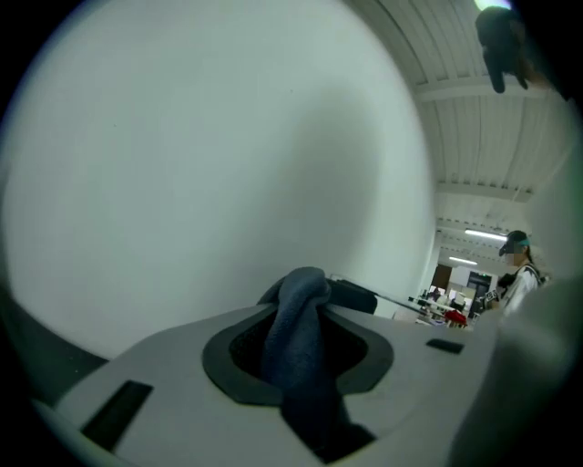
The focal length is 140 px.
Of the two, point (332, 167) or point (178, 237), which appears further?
point (332, 167)

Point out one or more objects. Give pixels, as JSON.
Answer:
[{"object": "desks", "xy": [445, 307]}]

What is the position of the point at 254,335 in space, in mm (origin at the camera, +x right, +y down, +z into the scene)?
(-23, 61, 70)

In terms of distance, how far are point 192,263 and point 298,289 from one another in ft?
0.296

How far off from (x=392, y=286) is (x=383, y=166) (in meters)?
0.485

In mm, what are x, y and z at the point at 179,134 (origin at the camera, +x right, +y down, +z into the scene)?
(-90, -80, 77)

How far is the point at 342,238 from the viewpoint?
0.210 metres

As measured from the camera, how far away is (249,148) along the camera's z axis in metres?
0.111

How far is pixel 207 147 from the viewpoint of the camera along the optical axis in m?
0.092

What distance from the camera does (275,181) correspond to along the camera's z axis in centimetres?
13.2

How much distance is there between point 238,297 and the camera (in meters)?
0.128

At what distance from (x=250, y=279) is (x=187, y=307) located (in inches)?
2.65

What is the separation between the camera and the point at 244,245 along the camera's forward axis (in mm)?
125

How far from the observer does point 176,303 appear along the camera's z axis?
0.094 m

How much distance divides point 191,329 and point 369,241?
1.011 ft

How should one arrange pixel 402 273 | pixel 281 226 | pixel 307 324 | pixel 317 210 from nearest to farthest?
pixel 307 324
pixel 281 226
pixel 317 210
pixel 402 273

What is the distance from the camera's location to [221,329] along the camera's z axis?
61 mm

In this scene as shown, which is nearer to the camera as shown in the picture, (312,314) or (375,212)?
(312,314)
